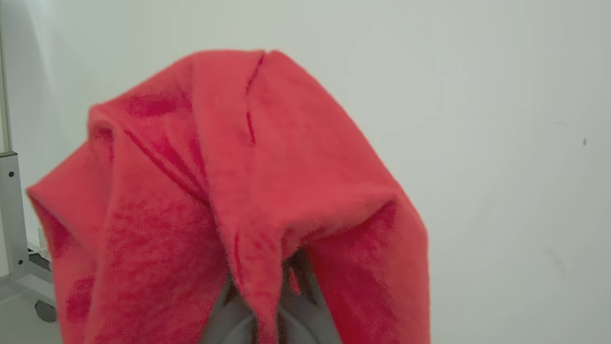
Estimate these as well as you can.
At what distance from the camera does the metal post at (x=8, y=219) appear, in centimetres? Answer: 83.3
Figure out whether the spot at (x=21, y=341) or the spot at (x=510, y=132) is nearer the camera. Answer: spot at (x=510, y=132)
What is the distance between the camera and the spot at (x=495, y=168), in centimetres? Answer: 55.8
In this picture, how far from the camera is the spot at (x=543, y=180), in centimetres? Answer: 53.6
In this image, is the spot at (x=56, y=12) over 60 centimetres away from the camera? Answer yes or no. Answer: Yes
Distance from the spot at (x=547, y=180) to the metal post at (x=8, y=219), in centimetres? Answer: 103.5
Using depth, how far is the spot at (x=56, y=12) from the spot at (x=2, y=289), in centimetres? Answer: 65.5
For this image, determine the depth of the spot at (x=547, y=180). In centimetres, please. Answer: 53.4
